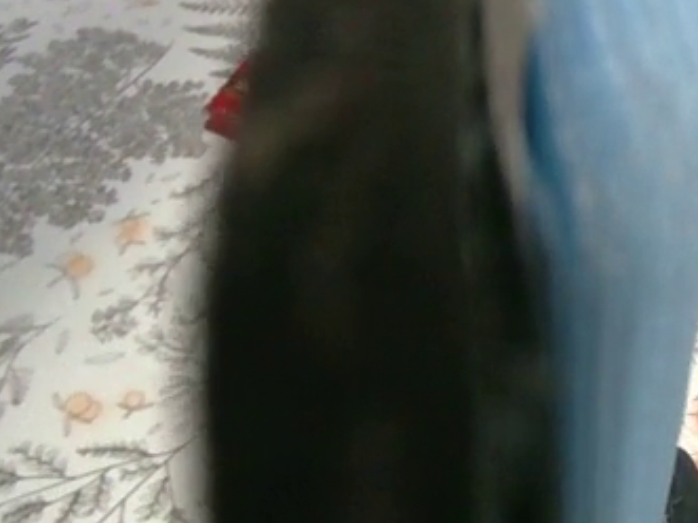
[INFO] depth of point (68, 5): 53 cm
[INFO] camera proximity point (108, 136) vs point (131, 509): point (131, 509)
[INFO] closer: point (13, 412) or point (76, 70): point (13, 412)
